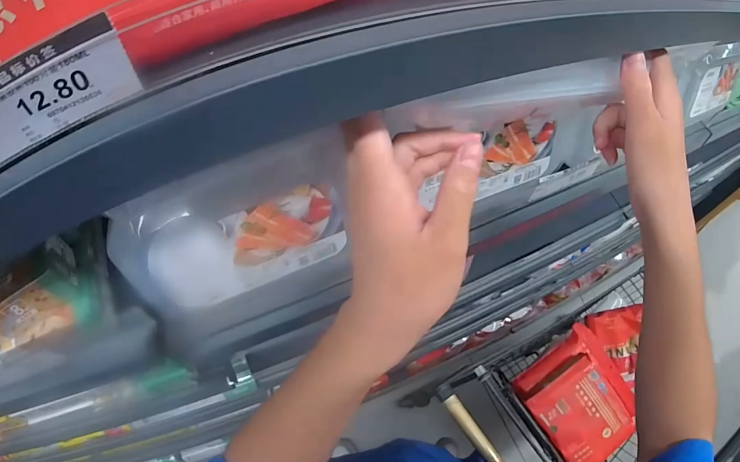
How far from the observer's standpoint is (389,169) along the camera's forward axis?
0.719ft

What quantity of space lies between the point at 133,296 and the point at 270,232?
0.157m

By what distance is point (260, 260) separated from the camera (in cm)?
33.7

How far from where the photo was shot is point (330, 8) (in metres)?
0.158

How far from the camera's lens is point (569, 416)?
92.0cm

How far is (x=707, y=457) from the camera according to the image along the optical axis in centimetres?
25.2

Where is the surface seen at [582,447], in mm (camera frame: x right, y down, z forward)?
(531, 574, 887)

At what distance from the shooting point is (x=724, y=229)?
1864 mm

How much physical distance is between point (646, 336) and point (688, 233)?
110mm

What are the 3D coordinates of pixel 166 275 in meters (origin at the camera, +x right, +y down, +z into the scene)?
(-0.166, 0.036, 0.312)

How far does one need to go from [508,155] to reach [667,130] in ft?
0.515

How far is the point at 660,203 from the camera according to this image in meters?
0.246

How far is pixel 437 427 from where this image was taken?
58.78 inches

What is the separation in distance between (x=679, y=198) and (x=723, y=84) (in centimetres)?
43.7

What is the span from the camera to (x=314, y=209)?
32.2 centimetres

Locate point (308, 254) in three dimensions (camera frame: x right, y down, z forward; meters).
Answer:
(-0.053, 0.020, 0.357)
